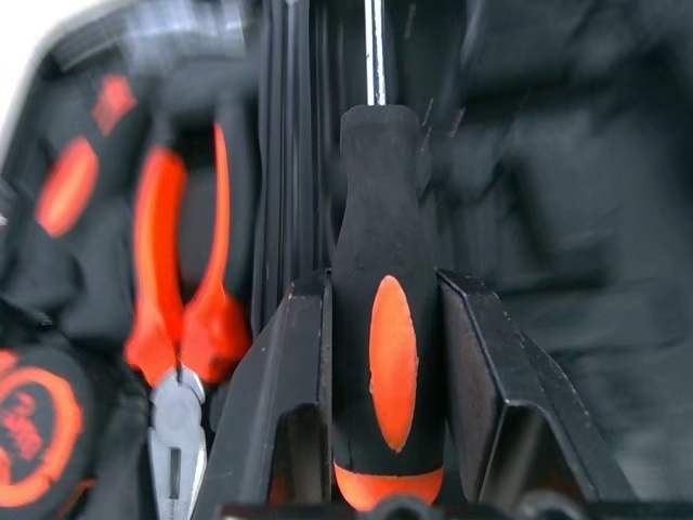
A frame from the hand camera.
**In three-dimensional space, how far apart are point (440, 363) and point (204, 416)? In centimeters, please. A rough figure will do.**
8 centimeters

**Any idea how far the screwdriver at pixel (388, 358) is from point (236, 263)? In centimeters, please. A rough figure will do.**
7 centimeters

**Checking: how far is point (334, 179) from my camera right now? In centimeters, please. A rough figure will do.**
14 centimeters

**Can you tell me which is farther away, point (85, 23) or the screwdriver at pixel (388, 358)?**
point (85, 23)

**Please compute the straight-line distance between point (85, 23) and point (265, 213). In centimeters, please. A rough figure will do.**
15 centimeters

**Farther one, point (569, 158) or point (440, 363)?**
point (569, 158)

